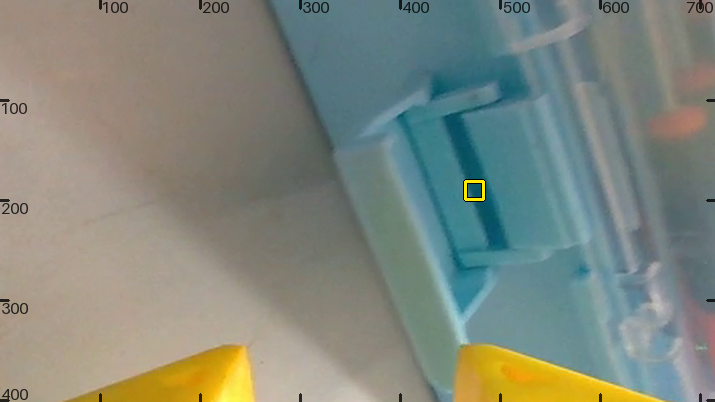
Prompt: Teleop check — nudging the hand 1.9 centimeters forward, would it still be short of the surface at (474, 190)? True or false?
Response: true

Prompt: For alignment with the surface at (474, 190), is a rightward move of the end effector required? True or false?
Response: true

